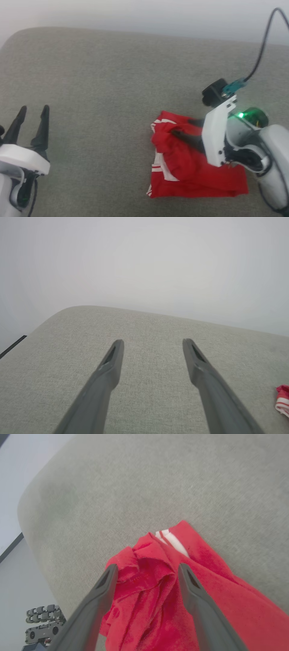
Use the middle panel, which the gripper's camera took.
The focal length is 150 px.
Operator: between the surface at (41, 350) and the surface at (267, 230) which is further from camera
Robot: Of the surface at (41, 350) and the surface at (267, 230), the more distant from the viewpoint is the surface at (267, 230).
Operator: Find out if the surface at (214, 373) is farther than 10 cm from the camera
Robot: No.
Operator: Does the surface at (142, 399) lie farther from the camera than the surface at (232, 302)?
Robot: No.
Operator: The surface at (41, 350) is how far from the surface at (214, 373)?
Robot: The estimated distance from the surface at (41, 350) to the surface at (214, 373) is 31.9 cm.
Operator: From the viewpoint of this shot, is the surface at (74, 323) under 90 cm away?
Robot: Yes.
